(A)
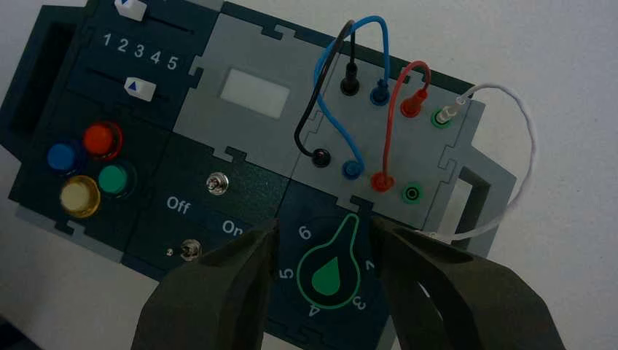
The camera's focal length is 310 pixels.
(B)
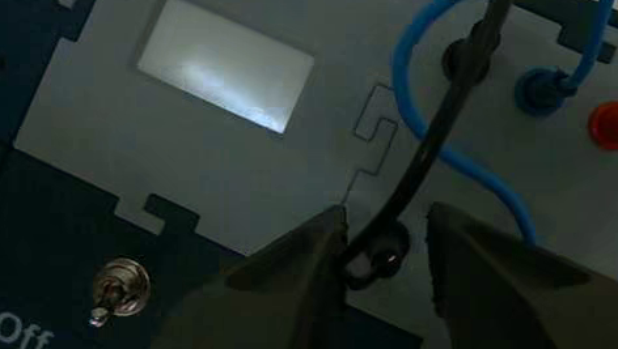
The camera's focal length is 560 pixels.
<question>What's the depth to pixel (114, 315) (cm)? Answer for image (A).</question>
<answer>Somewhere near 32.1 cm.</answer>
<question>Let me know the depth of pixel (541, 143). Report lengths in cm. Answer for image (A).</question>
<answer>I'd estimate 29.0 cm.</answer>
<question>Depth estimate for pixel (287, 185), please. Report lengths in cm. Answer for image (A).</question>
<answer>About 22.6 cm.</answer>
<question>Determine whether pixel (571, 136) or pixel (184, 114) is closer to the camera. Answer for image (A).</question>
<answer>Should be pixel (184, 114).</answer>
